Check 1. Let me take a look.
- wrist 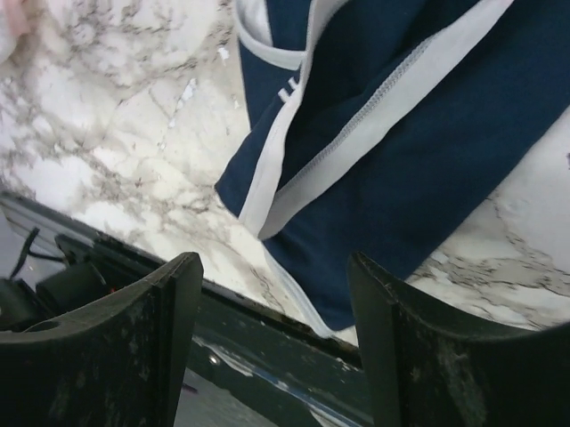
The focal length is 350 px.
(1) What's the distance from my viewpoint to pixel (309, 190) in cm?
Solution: 16.3 centimeters.
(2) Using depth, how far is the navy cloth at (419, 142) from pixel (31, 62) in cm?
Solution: 36.1 centimeters.
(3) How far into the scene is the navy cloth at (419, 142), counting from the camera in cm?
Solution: 14.3 centimeters.
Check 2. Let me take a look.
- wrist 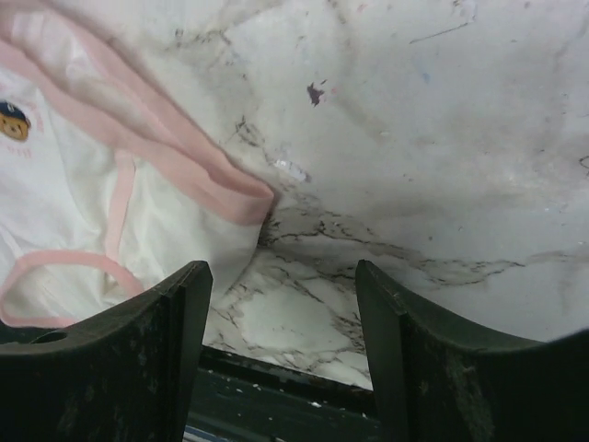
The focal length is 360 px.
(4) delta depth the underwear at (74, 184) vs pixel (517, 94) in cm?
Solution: 8.2 centimeters.
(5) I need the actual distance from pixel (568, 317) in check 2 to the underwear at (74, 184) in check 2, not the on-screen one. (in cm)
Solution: 23.7 centimeters.
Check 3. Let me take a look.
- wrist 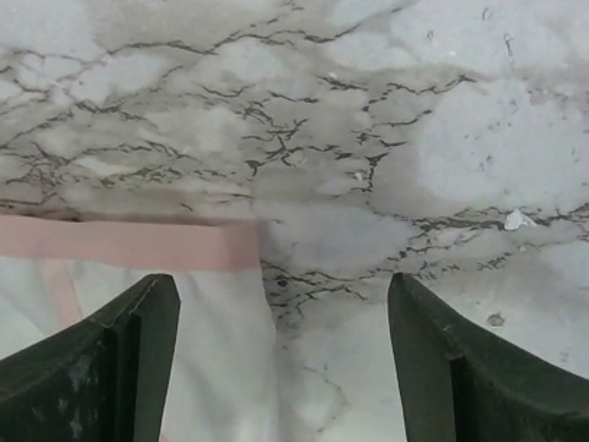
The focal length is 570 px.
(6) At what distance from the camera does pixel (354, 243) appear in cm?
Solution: 20.2 centimeters.
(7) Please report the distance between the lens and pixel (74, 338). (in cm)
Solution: 9.9 centimeters.
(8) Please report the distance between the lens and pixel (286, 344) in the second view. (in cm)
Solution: 18.7 centimeters.
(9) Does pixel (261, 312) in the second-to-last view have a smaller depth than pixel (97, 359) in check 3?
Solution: No.
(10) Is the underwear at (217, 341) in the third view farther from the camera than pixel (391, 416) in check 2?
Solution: Yes.
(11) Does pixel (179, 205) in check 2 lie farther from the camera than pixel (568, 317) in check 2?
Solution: Yes.
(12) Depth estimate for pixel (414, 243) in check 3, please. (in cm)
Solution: 20.0 centimeters.
